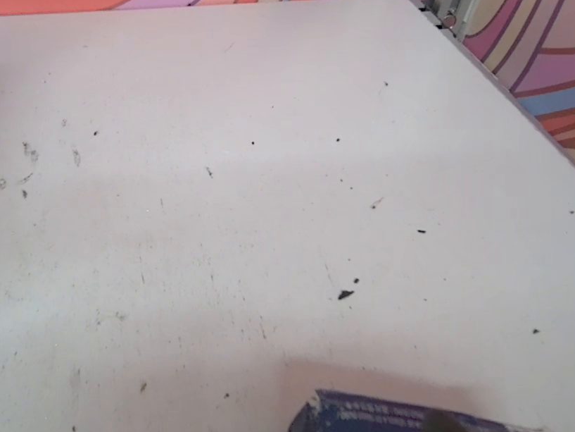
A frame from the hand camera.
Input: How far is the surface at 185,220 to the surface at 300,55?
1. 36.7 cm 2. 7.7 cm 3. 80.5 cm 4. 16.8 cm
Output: 4. 16.8 cm
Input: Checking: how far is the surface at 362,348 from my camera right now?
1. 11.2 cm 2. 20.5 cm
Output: 2. 20.5 cm
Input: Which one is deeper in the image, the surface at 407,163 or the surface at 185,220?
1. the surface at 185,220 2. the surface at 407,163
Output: 2. the surface at 407,163
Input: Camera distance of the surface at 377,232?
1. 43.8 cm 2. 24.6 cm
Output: 2. 24.6 cm
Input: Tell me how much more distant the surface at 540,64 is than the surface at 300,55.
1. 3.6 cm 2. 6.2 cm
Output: 2. 6.2 cm
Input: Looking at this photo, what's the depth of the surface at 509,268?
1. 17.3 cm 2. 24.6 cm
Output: 2. 24.6 cm
